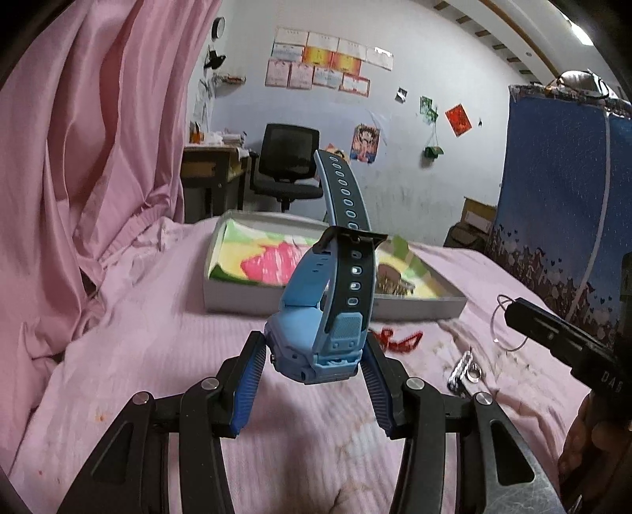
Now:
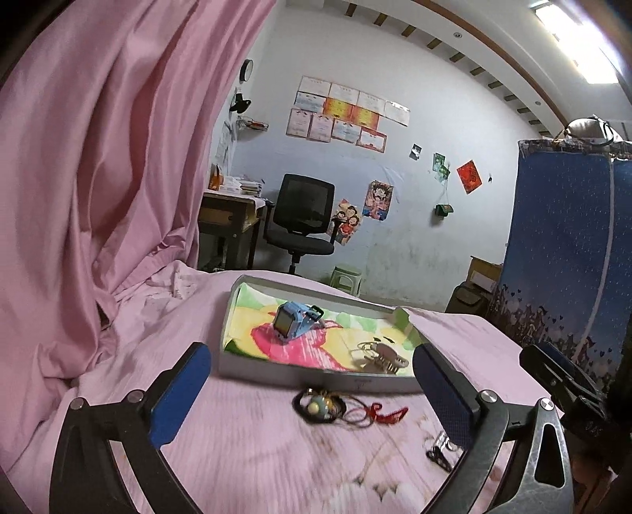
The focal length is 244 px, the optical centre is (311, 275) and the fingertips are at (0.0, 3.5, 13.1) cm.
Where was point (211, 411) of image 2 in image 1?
[199, 350]
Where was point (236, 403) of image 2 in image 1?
[228, 338]
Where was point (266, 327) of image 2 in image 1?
[257, 259]
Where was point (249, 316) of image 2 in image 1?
[238, 250]
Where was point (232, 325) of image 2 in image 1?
[219, 259]
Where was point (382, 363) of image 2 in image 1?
[387, 286]
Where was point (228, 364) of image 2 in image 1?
[215, 294]
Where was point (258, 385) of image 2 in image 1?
[250, 317]
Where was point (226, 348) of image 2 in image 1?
[211, 276]
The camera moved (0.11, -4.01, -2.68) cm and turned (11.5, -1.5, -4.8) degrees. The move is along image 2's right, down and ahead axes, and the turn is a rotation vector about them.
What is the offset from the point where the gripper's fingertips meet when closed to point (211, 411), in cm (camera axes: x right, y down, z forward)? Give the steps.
Same point in image 1: (199, 350)
Lens distortion: too large to triangulate
Depth: about 17.9 cm
Right of the camera: about -8.9 cm
Down from the camera: about 12.1 cm
Offset = (right, down, depth) - fingertips = (-8.9, 12.1, 17.9) - (0.0, 3.5, 13.1) = (-8.9, 8.6, 4.8) cm
Between the fingers? no
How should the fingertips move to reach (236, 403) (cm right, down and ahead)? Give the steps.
Same point in image 1: (228, 338)
Lens distortion: too large to triangulate
Depth: about 20.0 cm
Right of the camera: about -7.1 cm
Down from the camera: about 12.1 cm
Offset = (right, down, depth) - fingertips = (-7.1, 12.1, 20.0) - (0.0, 3.5, 13.1) = (-7.1, 8.6, 6.9) cm
Between the fingers? no
